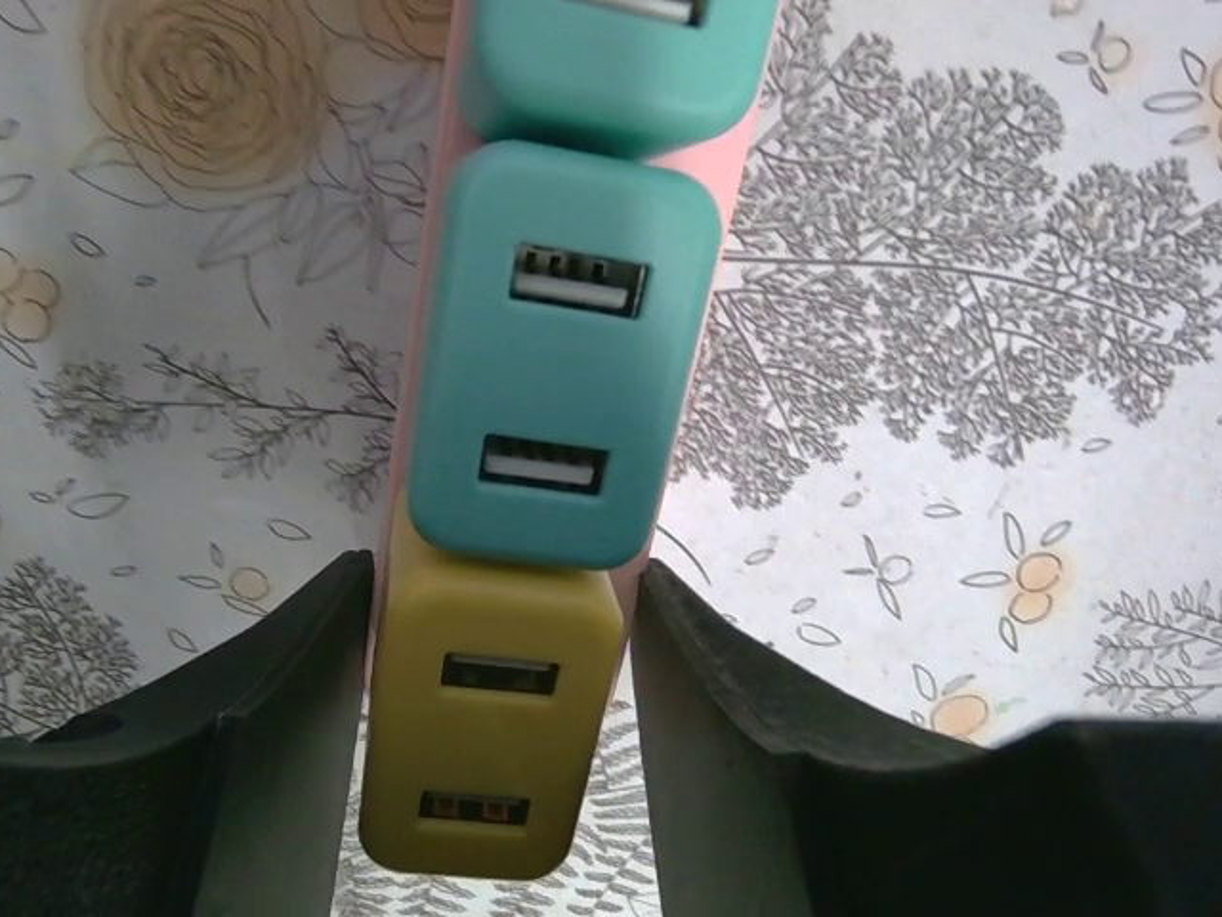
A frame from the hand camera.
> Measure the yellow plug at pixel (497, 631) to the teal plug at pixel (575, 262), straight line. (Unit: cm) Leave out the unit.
3.8
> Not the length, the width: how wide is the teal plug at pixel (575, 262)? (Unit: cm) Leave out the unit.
2.5
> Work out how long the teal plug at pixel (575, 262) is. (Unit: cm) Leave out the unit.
3.9
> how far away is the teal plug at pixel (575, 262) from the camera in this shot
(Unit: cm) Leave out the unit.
7.5
